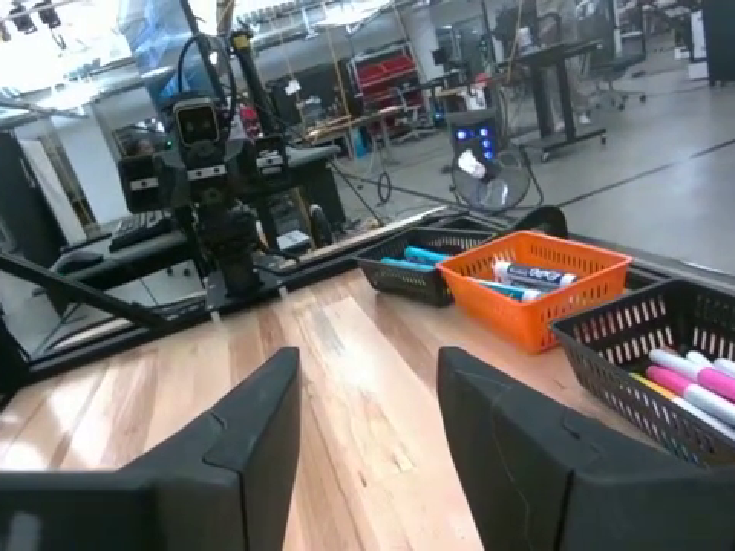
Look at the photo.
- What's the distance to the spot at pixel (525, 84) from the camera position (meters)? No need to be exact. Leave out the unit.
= 4.35
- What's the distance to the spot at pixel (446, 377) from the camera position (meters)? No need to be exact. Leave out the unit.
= 0.10
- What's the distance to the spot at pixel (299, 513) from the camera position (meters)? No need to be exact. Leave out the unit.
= 0.33
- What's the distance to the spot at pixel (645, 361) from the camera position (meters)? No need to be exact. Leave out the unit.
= 0.39
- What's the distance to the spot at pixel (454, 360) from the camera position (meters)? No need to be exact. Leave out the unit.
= 0.10
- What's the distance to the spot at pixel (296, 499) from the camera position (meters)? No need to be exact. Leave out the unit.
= 0.35
